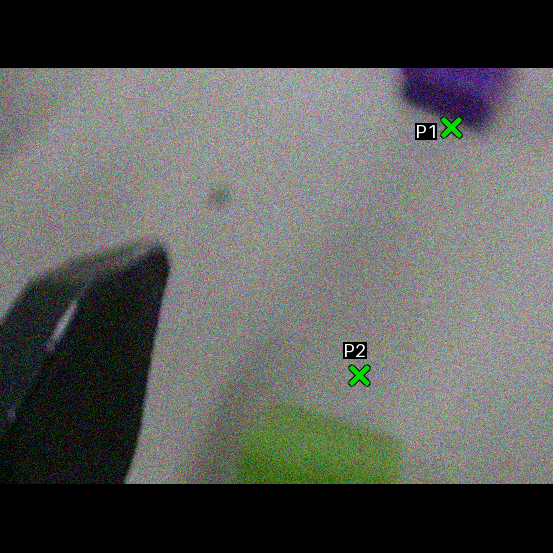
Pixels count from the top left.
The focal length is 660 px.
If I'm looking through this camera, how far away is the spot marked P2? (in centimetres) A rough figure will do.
16

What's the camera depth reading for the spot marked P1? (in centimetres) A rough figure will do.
19

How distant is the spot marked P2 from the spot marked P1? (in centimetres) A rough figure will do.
9

